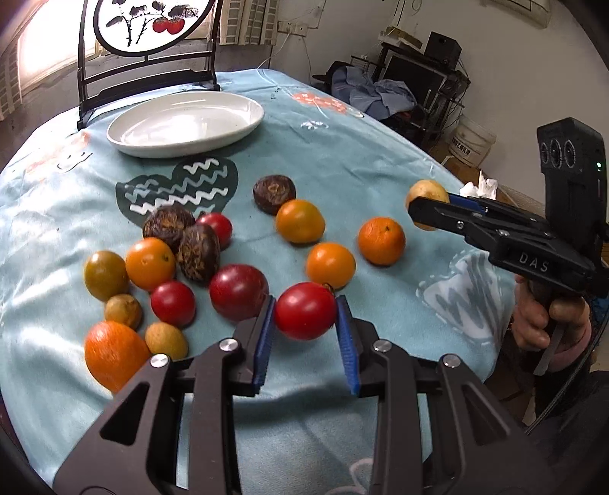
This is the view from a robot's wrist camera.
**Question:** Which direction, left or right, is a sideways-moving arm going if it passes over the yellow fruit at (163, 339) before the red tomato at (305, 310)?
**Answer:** Right

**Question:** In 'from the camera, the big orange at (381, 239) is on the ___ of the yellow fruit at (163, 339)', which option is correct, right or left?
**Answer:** Right

